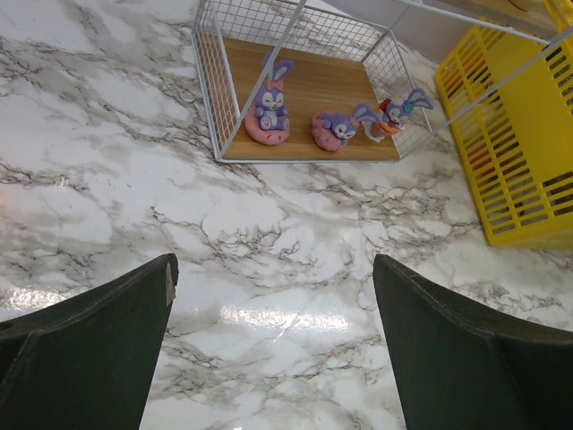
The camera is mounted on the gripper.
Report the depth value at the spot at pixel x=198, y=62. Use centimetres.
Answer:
45.7 centimetres.
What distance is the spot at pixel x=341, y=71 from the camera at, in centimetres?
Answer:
About 56.2 centimetres from the camera.
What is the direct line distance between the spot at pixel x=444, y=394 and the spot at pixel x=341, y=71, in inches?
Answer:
About 22.0 inches.
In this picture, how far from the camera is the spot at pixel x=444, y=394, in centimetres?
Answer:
About 8.1 centimetres from the camera.
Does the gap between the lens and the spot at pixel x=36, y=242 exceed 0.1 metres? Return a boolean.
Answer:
True
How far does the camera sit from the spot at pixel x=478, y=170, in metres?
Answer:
I'd estimate 0.608 metres.
